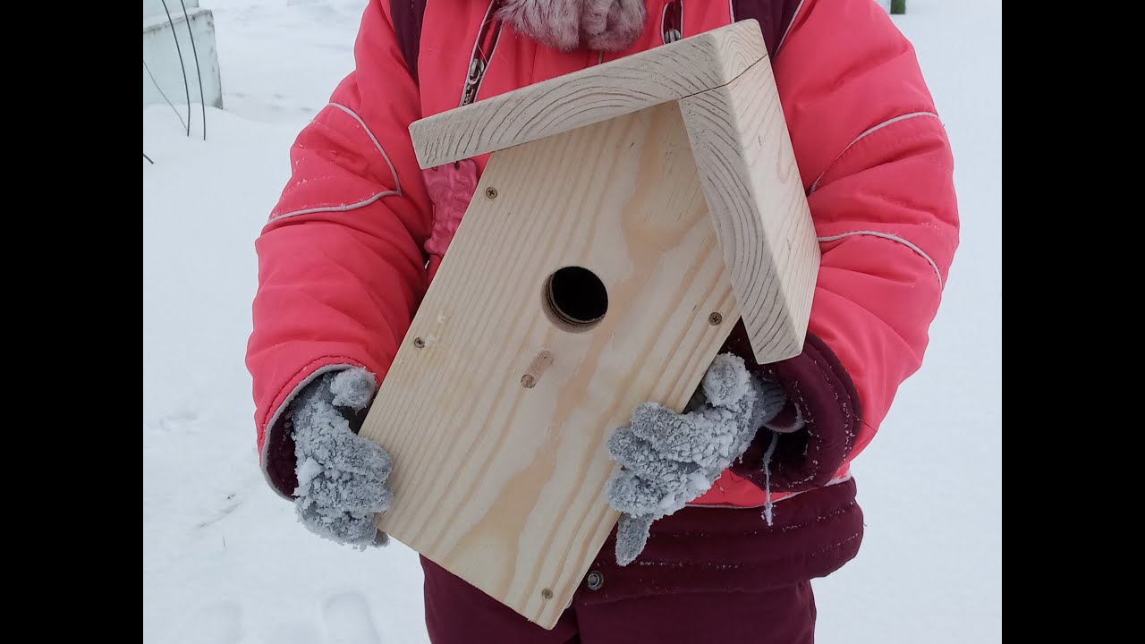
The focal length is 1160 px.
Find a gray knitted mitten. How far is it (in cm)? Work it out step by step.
Location: (683, 447)
Edge pixels: (617, 562), (755, 378)
Span in the image = sqrt((755 - 617)**2 + (562 - 378)**2) = 230 px
Actual span ~ 12.1 cm
Distance from the camera = focal length * actual span / span in the image = 1160 * 12.1 / 230 = 61.0 cm
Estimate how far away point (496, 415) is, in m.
0.666
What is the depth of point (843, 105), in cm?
68.9
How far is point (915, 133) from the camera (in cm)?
68.8
